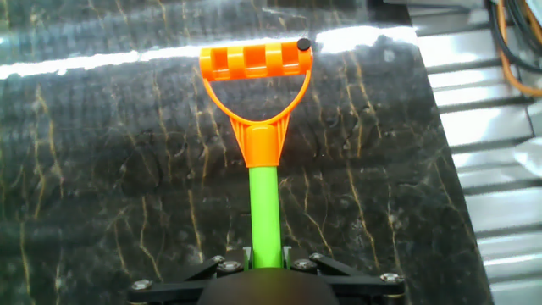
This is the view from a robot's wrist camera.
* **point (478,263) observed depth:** 33.7 centimetres
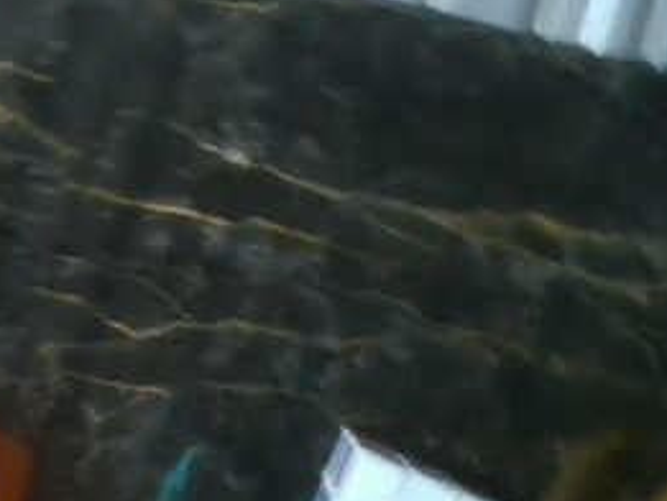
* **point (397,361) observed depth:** 42.4 centimetres
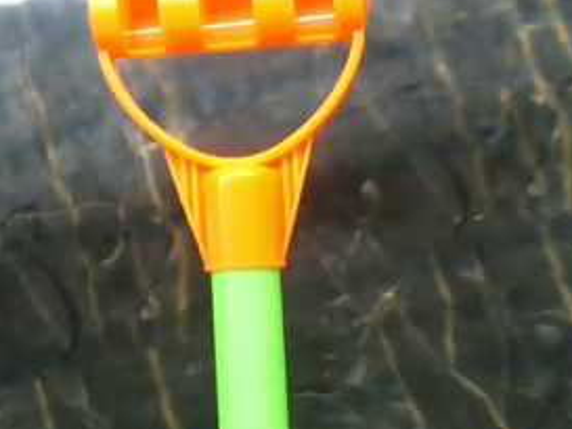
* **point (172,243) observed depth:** 33.7 centimetres
